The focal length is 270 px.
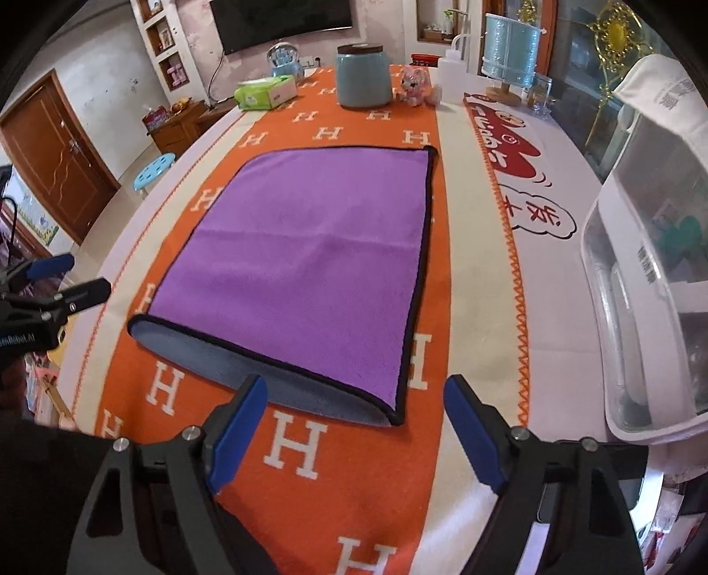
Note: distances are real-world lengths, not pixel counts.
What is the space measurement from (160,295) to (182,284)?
34 millimetres

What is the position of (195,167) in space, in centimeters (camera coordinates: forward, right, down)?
(40.8, -30.9, -26.4)

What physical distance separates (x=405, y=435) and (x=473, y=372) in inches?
2.92

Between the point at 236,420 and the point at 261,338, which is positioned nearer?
the point at 236,420

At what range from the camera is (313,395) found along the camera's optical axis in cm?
18.9

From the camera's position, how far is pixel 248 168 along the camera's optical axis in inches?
14.08

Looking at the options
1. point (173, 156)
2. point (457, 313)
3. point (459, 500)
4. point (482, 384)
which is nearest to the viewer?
point (459, 500)

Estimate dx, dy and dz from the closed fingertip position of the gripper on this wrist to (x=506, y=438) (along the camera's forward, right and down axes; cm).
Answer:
(-6.0, 4.7, 0.7)

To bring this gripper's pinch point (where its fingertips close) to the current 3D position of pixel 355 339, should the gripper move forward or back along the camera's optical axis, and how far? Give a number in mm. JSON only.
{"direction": "forward", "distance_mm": 87}

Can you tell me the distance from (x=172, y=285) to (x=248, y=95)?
533 mm

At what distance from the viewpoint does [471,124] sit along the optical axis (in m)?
0.388

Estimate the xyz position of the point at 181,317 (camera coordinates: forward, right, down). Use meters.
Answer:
(0.242, -0.182, 0.014)

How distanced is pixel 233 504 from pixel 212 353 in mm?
134

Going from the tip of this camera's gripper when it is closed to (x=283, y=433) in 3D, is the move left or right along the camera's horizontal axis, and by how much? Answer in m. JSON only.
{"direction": "left", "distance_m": 0.057}

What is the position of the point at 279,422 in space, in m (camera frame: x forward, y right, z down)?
(0.194, -0.060, 0.093)

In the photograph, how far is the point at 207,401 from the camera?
0.673 feet

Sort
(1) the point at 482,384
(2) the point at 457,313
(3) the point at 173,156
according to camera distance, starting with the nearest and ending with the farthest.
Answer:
(1) the point at 482,384 → (2) the point at 457,313 → (3) the point at 173,156

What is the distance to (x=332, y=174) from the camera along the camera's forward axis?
0.320 meters

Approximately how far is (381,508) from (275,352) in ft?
0.498

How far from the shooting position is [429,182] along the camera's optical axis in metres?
0.301

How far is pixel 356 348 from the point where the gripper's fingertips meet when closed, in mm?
84

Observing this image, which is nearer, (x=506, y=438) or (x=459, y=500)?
(x=506, y=438)

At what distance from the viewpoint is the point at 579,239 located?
0.829 ft

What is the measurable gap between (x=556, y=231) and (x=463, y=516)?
0.323 metres

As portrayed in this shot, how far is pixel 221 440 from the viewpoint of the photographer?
70 mm

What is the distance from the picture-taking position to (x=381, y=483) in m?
0.166
